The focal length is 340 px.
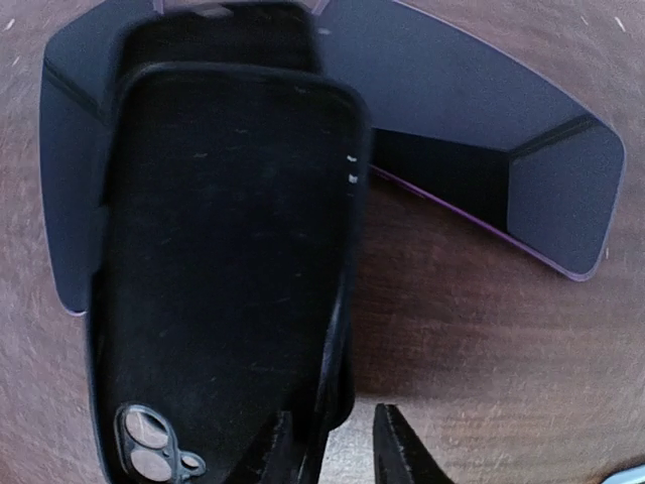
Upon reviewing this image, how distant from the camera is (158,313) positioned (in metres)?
0.089

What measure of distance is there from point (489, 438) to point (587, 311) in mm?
68

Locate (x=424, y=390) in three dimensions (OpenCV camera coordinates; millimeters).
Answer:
(37, 57, 118)

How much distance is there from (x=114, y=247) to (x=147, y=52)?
68 mm

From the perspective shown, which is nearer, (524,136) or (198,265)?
(198,265)

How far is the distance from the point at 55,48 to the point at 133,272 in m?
0.137

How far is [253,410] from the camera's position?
0.090 m

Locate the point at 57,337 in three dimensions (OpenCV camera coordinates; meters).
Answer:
(-0.134, 0.048, 0.128)

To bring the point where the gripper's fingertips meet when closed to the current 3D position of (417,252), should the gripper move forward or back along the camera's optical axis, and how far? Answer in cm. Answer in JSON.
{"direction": "forward", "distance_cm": 2.8}

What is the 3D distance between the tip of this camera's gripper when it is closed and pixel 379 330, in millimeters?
39

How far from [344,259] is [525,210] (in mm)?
75

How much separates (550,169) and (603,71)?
0.254 ft

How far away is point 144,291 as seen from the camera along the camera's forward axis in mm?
88

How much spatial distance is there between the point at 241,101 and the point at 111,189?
4.7cm

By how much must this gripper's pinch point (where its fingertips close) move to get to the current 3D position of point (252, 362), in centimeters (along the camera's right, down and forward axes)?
(-2.3, -2.0, -0.2)

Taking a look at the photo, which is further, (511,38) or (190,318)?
(511,38)

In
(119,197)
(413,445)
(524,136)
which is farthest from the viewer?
(524,136)

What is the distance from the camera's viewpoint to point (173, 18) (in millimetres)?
98

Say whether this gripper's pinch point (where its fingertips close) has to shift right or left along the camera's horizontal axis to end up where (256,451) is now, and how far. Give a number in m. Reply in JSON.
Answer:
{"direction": "left", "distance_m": 0.018}

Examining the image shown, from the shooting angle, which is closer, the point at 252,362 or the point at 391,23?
the point at 252,362

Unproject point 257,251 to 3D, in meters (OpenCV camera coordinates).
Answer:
(-0.018, 0.003, 0.089)

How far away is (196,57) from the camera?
98mm

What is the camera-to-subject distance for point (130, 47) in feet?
0.312

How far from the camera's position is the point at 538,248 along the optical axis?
11.1 centimetres

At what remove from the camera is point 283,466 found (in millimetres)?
62

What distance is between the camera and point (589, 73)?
0.388 feet

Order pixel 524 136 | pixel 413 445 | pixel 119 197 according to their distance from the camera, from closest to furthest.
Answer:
pixel 413 445, pixel 119 197, pixel 524 136
